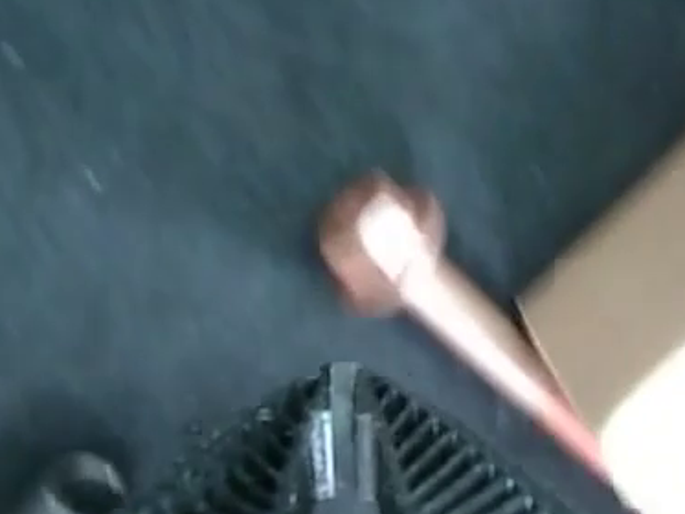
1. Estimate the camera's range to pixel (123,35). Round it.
~13 cm.
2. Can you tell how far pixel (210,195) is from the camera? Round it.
~13 cm.
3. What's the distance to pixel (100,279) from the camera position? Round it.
~14 cm.
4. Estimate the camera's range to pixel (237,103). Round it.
~13 cm.
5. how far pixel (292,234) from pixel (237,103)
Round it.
~2 cm.
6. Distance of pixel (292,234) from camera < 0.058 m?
Nope.
